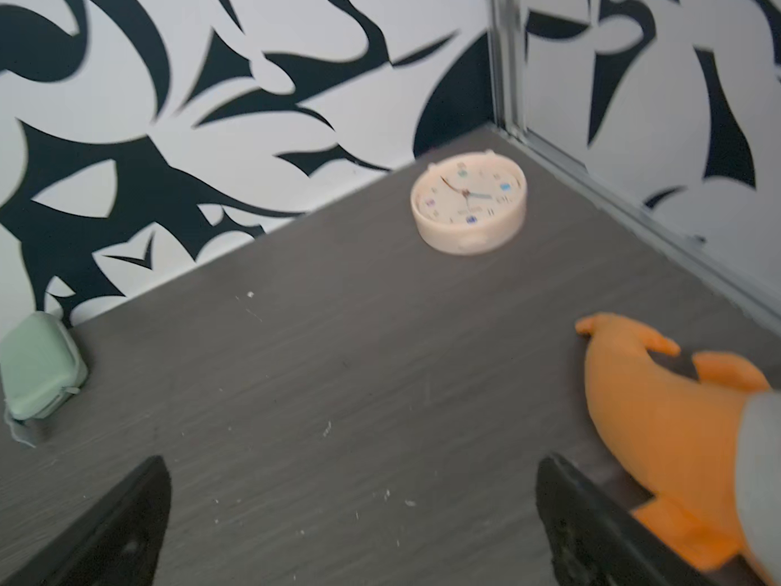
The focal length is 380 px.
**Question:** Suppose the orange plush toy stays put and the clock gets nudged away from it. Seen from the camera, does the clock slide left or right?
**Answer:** Left

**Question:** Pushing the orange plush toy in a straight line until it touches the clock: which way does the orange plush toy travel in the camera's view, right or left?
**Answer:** Left

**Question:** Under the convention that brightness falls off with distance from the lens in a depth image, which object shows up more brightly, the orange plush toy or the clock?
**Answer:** The orange plush toy

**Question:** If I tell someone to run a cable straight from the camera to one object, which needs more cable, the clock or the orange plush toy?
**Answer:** The clock

